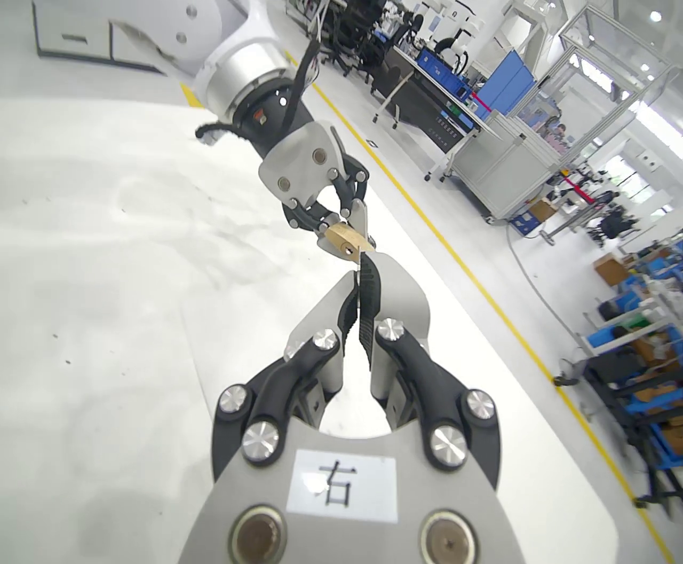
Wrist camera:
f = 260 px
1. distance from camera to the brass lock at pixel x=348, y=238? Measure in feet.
~0.7 feet.
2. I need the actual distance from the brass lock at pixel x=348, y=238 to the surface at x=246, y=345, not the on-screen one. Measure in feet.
~0.5 feet.
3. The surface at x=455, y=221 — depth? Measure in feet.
~8.4 feet.
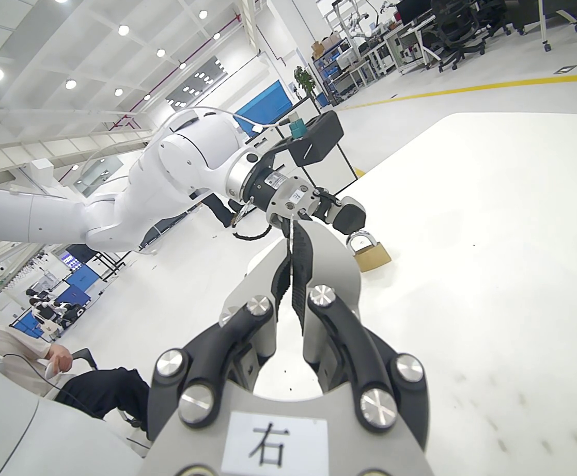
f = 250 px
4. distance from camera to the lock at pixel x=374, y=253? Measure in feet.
~1.1 feet.
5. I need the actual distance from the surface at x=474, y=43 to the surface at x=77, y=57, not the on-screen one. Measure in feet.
~21.0 feet.
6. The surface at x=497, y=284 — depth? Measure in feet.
~0.7 feet.
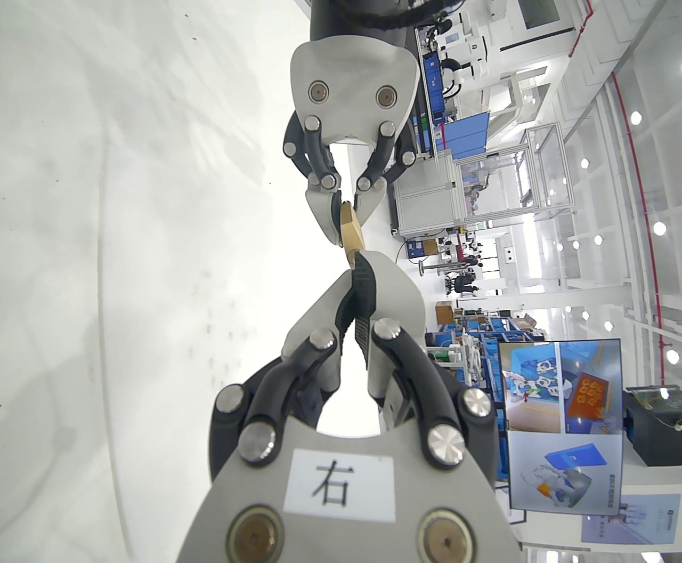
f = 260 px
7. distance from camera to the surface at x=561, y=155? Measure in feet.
~8.7 feet.
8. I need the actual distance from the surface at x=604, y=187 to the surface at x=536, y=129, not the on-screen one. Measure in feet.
~12.5 feet.
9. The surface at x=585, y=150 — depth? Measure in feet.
~17.3 feet.
